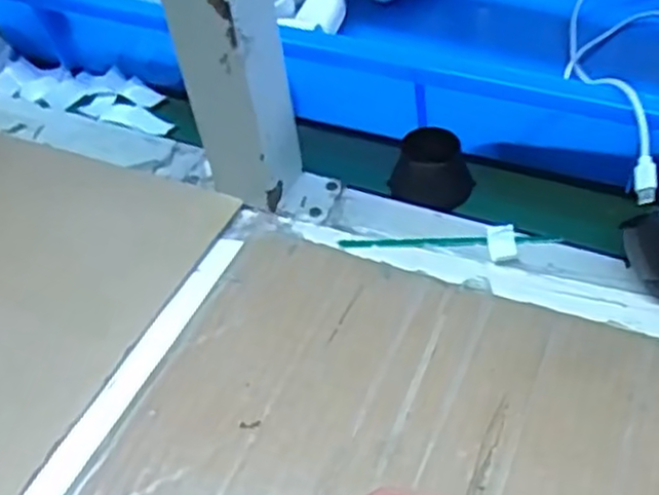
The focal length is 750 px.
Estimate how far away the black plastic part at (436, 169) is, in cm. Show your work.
Endpoints: (387, 182), (475, 182)
Actual size ≈ 5.6 cm
Size in pixels = 475 - 387 = 88 px
Depth = focal length · actual size / size in pixels = 750 · 5.6 / 88 = 47.7 cm
